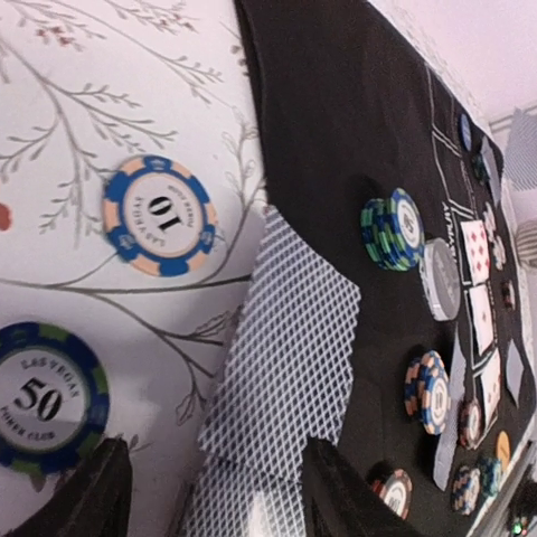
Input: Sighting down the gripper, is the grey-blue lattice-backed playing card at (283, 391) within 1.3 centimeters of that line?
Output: no
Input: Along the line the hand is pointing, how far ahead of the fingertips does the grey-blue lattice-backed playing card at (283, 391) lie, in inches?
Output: Estimated 1.3 inches.
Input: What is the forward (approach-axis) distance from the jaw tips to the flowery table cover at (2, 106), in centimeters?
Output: Still 4.3 centimeters.
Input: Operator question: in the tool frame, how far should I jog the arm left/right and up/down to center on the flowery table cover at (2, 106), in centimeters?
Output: Aligning the claw with the flowery table cover at (2, 106) in the gripper's own frame takes 6.3 centimeters left and 8.8 centimeters up.
